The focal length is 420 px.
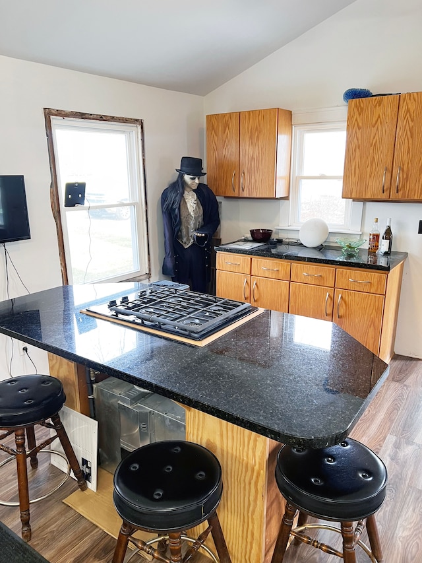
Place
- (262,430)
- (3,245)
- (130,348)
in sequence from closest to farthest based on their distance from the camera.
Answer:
1. (262,430)
2. (130,348)
3. (3,245)

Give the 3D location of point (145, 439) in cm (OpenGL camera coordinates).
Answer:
(-31, -74, -195)

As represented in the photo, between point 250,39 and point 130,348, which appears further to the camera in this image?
point 250,39

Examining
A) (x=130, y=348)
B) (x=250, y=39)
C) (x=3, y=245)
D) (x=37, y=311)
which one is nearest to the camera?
(x=130, y=348)

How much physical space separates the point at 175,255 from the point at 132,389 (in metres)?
2.13

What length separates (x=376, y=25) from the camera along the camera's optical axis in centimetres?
325

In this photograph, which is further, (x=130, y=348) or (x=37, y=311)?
(x=37, y=311)

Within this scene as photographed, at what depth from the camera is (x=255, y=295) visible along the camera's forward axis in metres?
3.71

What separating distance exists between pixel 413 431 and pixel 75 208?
9.38ft

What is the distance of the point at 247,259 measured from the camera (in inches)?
145

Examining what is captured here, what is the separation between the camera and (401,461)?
2.32 meters

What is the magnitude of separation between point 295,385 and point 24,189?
2300mm

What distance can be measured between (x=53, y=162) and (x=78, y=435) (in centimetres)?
194

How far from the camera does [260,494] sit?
58.2 inches

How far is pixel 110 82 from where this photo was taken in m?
3.35

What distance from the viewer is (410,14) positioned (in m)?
3.11

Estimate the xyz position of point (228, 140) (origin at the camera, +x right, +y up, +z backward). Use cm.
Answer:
(16, 131, -387)

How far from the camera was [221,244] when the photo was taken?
454cm

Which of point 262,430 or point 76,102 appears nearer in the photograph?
point 262,430

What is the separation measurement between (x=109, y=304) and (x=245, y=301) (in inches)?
75.1

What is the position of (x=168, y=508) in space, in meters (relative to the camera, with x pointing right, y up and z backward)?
(-0.12, -0.65, -1.19)

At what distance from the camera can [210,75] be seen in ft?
12.6

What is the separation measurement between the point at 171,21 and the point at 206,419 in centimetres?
261
